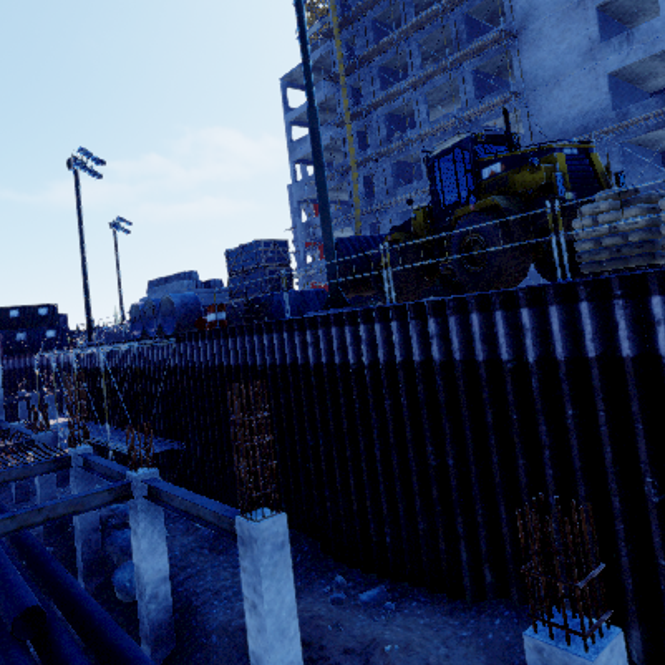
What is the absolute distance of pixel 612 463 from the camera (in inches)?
352

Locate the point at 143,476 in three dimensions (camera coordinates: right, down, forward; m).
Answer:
(-4.45, 3.31, 12.39)

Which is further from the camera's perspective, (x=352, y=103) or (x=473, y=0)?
(x=352, y=103)

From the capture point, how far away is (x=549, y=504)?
983 cm

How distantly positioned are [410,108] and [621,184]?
34.0 m

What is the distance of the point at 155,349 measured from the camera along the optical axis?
21.4m

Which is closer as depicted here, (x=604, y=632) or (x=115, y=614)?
(x=604, y=632)

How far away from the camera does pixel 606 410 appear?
8921mm

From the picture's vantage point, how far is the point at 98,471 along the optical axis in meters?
15.1

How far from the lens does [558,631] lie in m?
5.30

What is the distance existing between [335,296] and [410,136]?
27.7 meters

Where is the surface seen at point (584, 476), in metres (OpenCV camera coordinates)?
(4.05, 2.28, 9.32)

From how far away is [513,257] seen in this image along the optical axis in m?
12.0

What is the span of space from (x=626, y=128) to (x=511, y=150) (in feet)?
70.4

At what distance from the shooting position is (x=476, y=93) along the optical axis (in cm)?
3598

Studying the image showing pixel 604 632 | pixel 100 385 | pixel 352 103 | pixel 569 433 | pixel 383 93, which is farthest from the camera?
pixel 352 103

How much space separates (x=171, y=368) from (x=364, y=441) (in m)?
10.3

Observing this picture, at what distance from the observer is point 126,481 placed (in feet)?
40.6

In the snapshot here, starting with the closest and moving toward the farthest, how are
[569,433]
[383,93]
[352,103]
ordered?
1. [569,433]
2. [383,93]
3. [352,103]

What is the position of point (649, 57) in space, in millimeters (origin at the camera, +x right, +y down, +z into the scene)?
(16716, -14775, 28543)

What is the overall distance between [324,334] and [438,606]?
6.30 metres

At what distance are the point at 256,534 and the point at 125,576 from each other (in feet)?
28.4

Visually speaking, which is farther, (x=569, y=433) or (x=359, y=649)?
(x=359, y=649)
